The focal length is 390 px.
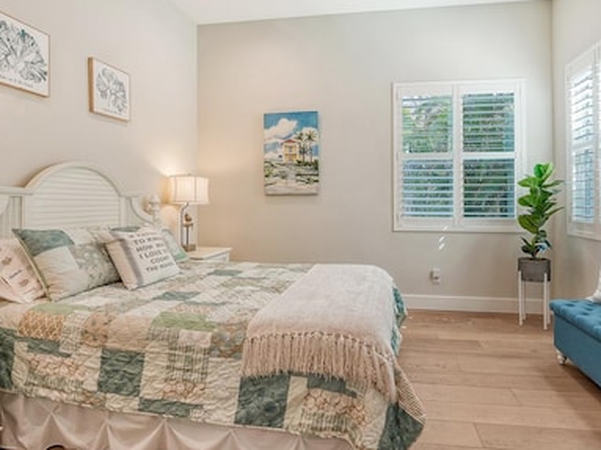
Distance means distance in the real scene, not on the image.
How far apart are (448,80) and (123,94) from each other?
3057 mm

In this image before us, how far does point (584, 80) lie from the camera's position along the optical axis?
10.4 ft

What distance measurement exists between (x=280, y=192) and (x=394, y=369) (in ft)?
9.98

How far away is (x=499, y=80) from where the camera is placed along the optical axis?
3.84 m

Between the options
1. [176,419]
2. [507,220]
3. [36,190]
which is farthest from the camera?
[507,220]

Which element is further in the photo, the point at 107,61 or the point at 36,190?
the point at 107,61

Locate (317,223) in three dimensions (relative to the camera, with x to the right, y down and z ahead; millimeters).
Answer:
(204, -20, 4285)

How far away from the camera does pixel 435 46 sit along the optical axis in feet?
13.0

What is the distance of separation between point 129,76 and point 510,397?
3.66 metres

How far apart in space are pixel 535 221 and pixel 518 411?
195cm

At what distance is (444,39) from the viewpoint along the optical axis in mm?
3944

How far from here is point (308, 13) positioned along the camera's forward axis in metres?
4.14

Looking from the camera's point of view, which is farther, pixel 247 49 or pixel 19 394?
pixel 247 49

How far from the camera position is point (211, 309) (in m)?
1.85

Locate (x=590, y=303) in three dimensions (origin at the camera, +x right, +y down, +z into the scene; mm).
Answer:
(1969, 530, 2543)

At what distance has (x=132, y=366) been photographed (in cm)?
174

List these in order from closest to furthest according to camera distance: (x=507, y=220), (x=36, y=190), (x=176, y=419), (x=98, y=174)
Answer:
(x=176, y=419)
(x=36, y=190)
(x=98, y=174)
(x=507, y=220)

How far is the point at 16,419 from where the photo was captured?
6.30 feet

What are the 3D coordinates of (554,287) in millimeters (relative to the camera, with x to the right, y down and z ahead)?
(2557, 627, 3792)

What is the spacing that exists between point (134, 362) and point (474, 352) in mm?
2380

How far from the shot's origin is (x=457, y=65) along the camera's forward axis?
3927 millimetres

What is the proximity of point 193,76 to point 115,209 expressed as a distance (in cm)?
199
